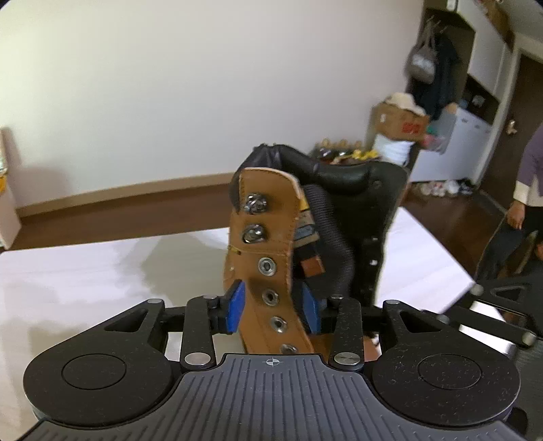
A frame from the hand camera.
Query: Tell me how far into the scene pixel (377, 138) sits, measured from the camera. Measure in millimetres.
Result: Approx. 1830 mm
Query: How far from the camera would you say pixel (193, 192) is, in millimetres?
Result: Approx. 1641 mm
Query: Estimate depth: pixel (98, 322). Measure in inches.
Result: Approx. 8.6 in
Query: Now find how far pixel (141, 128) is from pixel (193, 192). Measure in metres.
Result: Approx. 0.560 m
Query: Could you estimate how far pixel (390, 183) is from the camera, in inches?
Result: Approx. 6.4 in
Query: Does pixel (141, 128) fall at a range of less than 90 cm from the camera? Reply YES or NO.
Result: NO
